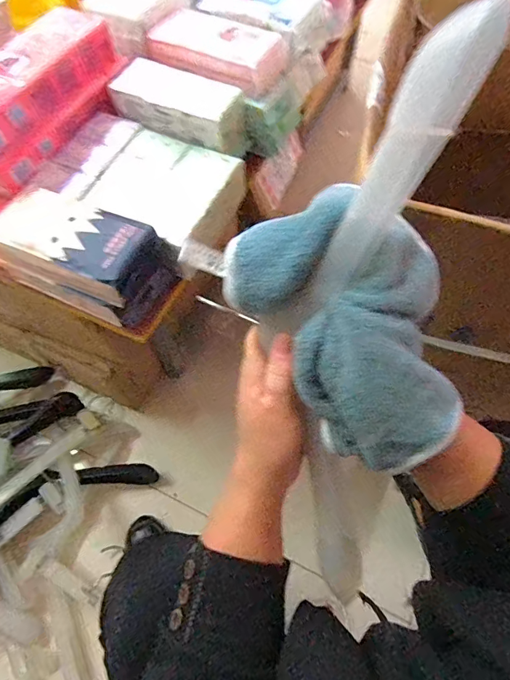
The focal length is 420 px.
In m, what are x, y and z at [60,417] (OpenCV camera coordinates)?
(-0.409, 0.162, 0.904)

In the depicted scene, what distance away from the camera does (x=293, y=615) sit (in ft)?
1.077

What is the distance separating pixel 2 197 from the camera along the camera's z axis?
0.545 meters

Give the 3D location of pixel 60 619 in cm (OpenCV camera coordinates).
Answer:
(-34.2, 49.1, 76.0)

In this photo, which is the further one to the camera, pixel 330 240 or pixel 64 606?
pixel 64 606

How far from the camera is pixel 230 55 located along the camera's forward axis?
21.60 inches

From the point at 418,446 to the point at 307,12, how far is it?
2.003ft

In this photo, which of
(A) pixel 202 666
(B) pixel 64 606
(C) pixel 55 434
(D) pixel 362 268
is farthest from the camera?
(C) pixel 55 434

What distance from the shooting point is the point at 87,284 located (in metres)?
0.453

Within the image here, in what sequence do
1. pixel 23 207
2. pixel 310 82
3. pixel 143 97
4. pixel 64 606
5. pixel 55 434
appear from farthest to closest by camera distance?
1. pixel 55 434
2. pixel 64 606
3. pixel 310 82
4. pixel 143 97
5. pixel 23 207

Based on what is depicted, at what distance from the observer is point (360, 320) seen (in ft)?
0.868

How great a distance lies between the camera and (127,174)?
1.768ft

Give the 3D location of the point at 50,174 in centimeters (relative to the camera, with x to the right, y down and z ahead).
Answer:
(-25.8, -20.8, 53.7)

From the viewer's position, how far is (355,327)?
266mm

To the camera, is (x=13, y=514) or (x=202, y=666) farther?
(x=13, y=514)

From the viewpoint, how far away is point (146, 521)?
836 millimetres

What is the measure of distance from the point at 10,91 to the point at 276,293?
0.428 m

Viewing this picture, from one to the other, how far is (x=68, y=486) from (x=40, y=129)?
24.43 inches

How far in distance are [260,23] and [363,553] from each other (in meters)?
0.815

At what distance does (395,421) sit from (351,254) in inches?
4.44

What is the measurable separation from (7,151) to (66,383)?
601 mm

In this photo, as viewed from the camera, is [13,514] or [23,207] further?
[13,514]

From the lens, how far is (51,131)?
1.773 feet
